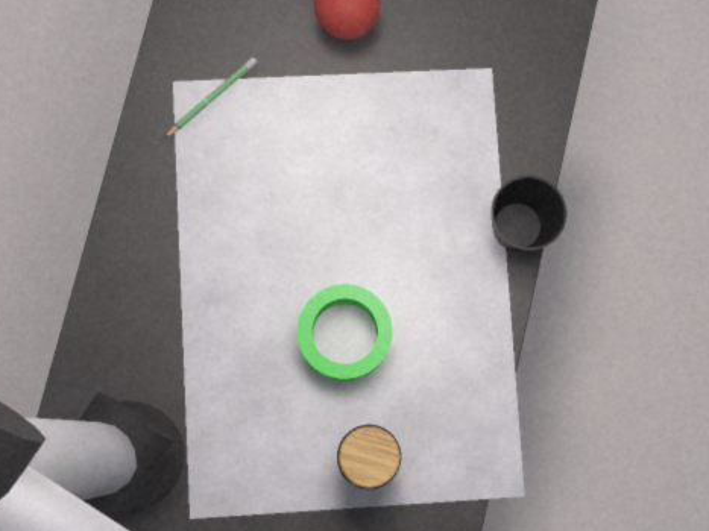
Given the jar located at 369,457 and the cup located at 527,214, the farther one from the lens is the cup.
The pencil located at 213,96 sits 1.218 m from the camera.
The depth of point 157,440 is 1.022 m.
